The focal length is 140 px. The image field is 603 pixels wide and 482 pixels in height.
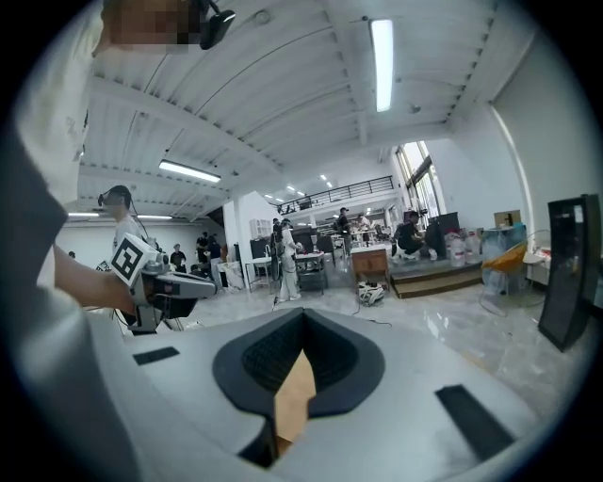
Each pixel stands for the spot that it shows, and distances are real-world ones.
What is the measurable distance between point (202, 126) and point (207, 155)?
2.899ft

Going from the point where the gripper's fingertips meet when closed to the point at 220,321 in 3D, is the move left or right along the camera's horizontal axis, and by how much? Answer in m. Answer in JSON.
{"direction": "left", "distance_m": 1.372}

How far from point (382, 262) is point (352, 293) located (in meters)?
0.794

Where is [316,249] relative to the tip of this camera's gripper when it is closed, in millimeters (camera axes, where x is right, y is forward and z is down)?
(345, 3372, 343)

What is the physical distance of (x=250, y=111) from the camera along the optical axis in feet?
4.899

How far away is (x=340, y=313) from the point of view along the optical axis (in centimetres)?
185.1

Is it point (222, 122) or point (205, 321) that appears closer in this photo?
point (222, 122)

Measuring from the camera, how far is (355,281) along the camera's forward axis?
2461 millimetres

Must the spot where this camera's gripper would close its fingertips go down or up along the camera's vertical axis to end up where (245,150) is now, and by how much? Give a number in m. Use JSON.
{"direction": "up", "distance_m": 1.553}

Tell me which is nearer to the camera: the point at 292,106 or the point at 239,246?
the point at 292,106

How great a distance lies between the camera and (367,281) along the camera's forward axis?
2123 millimetres

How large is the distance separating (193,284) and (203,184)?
4.061m

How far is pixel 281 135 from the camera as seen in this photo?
7.013 feet

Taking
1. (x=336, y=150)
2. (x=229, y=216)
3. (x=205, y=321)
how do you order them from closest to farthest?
(x=205, y=321), (x=336, y=150), (x=229, y=216)

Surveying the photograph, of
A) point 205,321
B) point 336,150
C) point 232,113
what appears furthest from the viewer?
point 336,150

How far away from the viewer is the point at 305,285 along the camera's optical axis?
10.408 feet

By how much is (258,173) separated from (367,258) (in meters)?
3.168

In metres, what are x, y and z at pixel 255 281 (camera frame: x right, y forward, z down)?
(-1.266, 3.605, 1.274)

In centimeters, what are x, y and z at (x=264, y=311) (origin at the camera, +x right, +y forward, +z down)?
(-68.0, 227.5, 137.2)

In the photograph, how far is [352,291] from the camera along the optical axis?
2506 millimetres

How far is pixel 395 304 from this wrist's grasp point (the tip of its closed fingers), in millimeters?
2271

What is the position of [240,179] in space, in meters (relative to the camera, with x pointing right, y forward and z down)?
(-1.649, 3.448, -1.464)

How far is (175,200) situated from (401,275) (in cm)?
603.0

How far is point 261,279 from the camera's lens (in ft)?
11.984

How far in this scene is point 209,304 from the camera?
8.686ft

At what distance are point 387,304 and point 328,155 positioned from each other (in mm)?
2950
